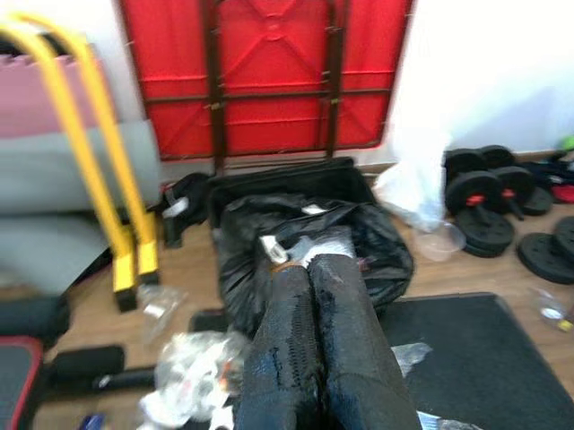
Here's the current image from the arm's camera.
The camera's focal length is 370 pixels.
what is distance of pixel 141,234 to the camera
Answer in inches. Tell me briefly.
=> Pixel 141,234 sits 44.3 in from the camera.
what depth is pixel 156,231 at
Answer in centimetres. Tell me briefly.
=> Pixel 156,231 lies at roughly 126.4 cm from the camera.
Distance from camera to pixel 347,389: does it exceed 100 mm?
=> no
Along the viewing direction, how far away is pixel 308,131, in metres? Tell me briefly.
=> In this image, the depth of pixel 308,131 is roughly 1.279 m.
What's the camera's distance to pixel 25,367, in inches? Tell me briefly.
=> Pixel 25,367 is at a depth of 16.3 in.
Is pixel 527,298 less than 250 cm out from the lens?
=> yes
